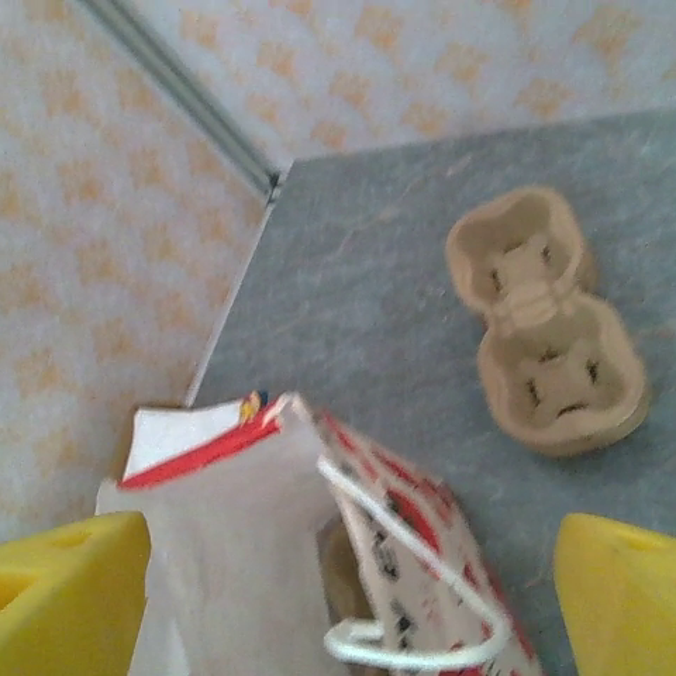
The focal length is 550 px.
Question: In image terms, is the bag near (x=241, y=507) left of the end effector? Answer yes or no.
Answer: yes

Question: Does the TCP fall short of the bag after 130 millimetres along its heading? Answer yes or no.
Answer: yes

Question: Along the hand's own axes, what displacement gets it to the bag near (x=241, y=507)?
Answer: 76 millimetres to the left, 198 millimetres down, 216 millimetres forward

